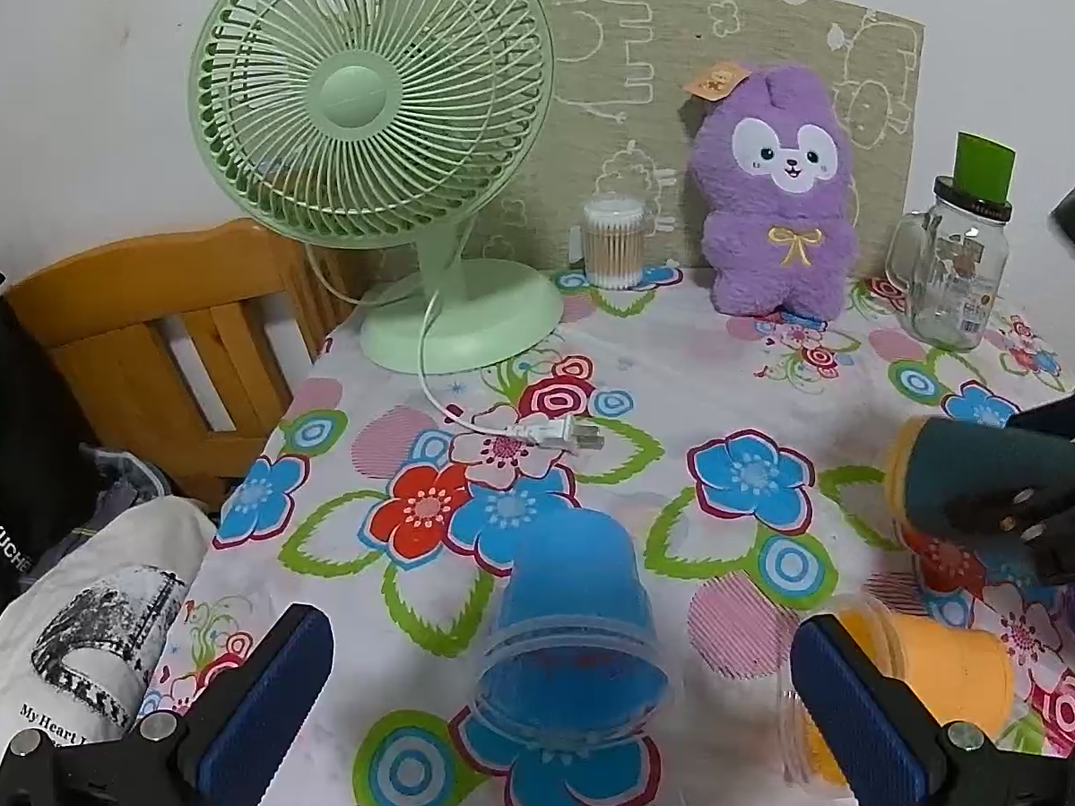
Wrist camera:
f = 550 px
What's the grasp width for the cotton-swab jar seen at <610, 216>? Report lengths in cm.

Roughly 5.3 cm.

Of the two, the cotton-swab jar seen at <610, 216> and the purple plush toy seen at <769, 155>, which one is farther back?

The cotton-swab jar.

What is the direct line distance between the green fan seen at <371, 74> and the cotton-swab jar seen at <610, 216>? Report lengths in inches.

Roughly 10.2 in.

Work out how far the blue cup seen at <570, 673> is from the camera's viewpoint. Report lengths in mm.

Roughly 221 mm.

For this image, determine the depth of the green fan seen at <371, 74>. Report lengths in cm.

Roughly 22.3 cm.

